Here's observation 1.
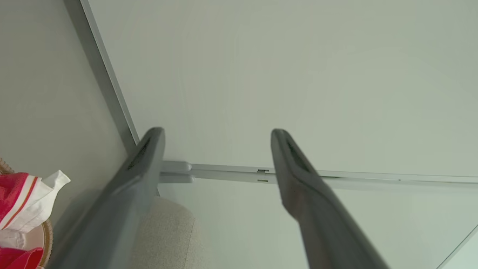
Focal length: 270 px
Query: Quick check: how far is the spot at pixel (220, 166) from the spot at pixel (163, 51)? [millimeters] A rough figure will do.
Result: 425
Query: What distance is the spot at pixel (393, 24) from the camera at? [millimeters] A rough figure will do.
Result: 547
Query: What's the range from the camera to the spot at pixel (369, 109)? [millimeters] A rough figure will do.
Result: 693
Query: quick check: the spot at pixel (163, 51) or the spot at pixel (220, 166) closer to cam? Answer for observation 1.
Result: spot at pixel (163, 51)
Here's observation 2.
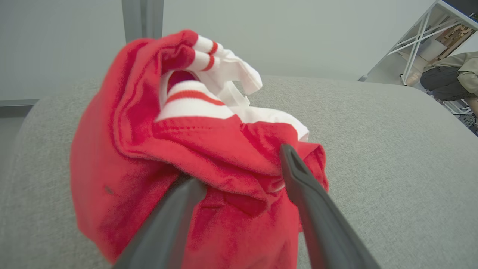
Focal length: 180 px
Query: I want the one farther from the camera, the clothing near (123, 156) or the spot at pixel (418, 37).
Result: spot at pixel (418, 37)
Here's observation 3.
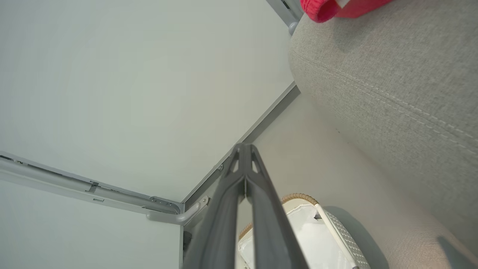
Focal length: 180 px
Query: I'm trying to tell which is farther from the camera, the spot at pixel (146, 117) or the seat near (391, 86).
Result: spot at pixel (146, 117)
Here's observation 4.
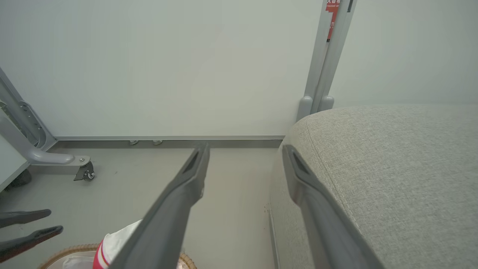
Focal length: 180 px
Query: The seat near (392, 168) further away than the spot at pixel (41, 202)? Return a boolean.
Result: false
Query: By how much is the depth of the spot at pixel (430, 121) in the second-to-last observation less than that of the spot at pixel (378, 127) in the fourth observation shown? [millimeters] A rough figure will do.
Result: 108
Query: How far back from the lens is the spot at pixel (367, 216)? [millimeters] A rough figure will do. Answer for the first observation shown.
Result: 962
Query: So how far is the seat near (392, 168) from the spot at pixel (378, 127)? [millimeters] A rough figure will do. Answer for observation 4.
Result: 78
